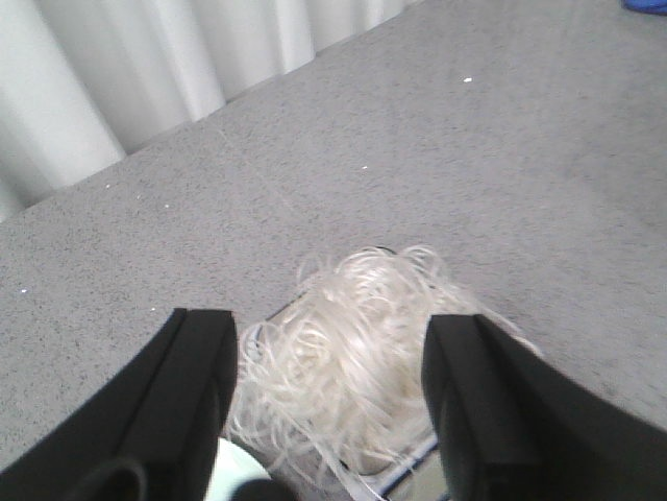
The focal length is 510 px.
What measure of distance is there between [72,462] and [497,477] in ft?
0.19

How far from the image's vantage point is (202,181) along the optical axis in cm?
54.3

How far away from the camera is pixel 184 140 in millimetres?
585

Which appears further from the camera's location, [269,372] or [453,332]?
[269,372]

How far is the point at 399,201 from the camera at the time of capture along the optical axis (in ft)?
1.64

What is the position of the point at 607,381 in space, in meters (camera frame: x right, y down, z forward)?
(0.201, 0.113, 0.380)

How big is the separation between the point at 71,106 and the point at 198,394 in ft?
1.66

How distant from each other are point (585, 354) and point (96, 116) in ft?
1.64

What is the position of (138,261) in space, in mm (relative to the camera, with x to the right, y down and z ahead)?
(-185, 32, 485)

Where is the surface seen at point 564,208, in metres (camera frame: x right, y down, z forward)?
(0.214, -0.018, 0.479)

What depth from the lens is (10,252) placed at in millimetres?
506

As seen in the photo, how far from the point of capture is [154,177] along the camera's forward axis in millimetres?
552

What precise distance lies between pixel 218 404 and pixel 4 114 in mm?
510

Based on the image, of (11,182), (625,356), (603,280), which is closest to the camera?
(625,356)

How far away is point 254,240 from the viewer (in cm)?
48.7

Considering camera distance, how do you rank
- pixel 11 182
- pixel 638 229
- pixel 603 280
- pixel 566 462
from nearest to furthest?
pixel 566 462 < pixel 603 280 < pixel 638 229 < pixel 11 182

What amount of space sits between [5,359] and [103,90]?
0.904 feet

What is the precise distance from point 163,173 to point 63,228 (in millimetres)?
112

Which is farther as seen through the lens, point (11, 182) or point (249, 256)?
point (11, 182)

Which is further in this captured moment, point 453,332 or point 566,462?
point 453,332

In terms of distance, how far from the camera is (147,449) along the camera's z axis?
73 millimetres

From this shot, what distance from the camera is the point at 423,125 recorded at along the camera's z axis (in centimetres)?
56.4

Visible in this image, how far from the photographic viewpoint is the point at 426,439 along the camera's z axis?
341 mm
